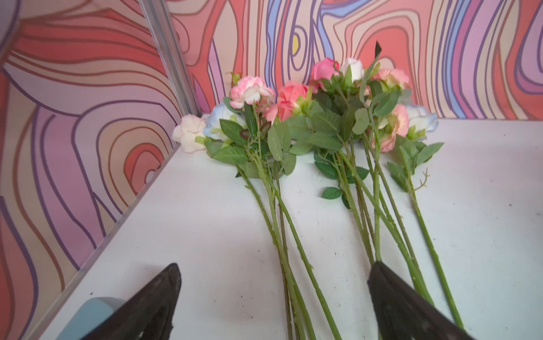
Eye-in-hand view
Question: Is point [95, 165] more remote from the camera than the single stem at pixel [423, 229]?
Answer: yes

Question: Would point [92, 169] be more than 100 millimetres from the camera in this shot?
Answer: yes

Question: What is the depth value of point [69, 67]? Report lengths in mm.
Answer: Depth: 242 millimetres.

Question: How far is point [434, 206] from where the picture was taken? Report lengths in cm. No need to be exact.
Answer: Looks like 26 centimetres.

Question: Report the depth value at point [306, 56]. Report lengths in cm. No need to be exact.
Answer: 40 centimetres.

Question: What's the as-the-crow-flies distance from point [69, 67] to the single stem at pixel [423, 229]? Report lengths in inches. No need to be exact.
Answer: 19 inches

